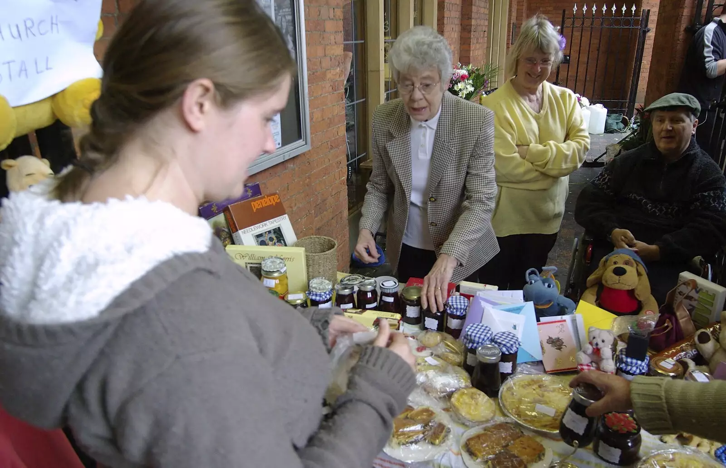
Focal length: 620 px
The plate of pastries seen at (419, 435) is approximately 0.2 meters in width.
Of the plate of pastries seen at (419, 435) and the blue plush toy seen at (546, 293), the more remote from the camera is the blue plush toy.
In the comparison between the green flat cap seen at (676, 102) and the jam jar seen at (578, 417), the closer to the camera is the jam jar.
